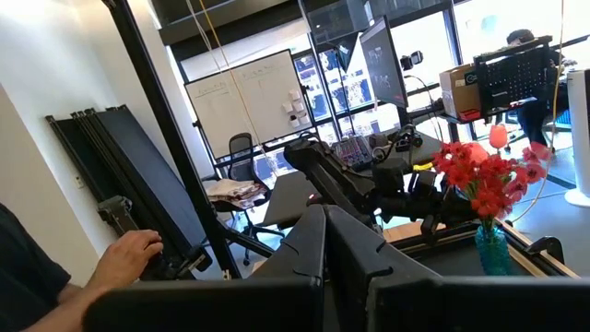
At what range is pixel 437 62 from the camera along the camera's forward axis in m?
3.49

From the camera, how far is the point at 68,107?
2.84 meters

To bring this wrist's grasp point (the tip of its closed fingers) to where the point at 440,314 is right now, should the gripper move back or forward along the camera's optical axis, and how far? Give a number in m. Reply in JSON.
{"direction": "back", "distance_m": 0.071}

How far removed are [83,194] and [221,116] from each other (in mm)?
1474

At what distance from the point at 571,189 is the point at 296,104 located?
248.1 centimetres

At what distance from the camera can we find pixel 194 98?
326.7cm

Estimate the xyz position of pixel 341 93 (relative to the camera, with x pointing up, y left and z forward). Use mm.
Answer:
(840, -463, 3479)

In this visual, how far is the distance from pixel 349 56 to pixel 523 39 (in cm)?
155.0

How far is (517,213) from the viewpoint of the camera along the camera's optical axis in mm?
2225

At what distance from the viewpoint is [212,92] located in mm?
3255

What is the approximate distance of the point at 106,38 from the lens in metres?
3.33

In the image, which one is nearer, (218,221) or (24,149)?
(218,221)

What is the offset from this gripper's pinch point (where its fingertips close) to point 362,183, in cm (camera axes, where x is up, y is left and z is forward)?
(-2.5, -14.0, 63.2)

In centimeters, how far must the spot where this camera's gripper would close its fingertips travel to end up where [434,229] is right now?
50.8

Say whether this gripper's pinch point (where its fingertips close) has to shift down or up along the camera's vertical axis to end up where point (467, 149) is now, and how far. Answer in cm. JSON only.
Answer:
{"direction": "up", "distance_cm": 4.6}

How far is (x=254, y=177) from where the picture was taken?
9.689 feet

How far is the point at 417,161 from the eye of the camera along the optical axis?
3.601 ft

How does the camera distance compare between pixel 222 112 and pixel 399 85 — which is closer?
pixel 399 85

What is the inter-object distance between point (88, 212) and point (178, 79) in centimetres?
168.1

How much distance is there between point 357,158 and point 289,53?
7.716 feet

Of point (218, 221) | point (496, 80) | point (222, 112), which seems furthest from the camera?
point (222, 112)

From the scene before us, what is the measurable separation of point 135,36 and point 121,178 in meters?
2.70

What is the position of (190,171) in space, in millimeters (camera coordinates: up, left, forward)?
(-13, 288, 776)

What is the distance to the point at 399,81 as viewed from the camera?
1084 millimetres

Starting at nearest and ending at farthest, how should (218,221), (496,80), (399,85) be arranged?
1. (218,221)
2. (399,85)
3. (496,80)

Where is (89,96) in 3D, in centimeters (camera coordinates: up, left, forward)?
(73.6, 223.3, 313.4)

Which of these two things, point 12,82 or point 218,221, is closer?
point 218,221
